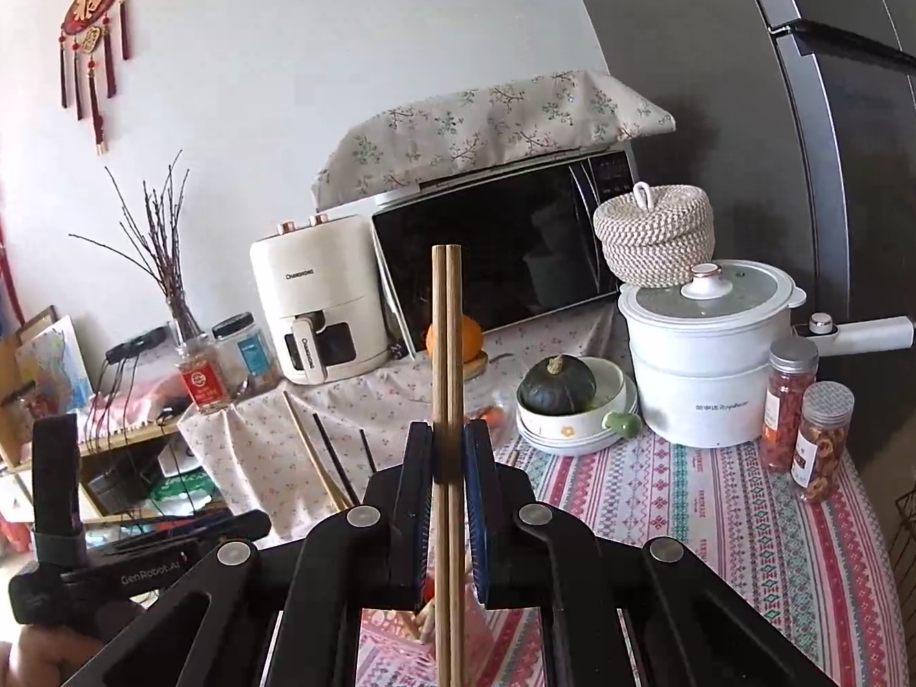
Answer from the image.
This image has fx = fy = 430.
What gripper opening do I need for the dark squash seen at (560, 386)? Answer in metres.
Maybe 0.100 m.

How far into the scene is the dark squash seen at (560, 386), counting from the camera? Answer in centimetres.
About 51.5 cm from the camera.

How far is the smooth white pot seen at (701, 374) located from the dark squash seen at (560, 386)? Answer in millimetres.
approx 180 mm

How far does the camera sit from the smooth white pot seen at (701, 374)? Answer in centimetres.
The smooth white pot seen at (701, 374) sits about 39.1 cm away.

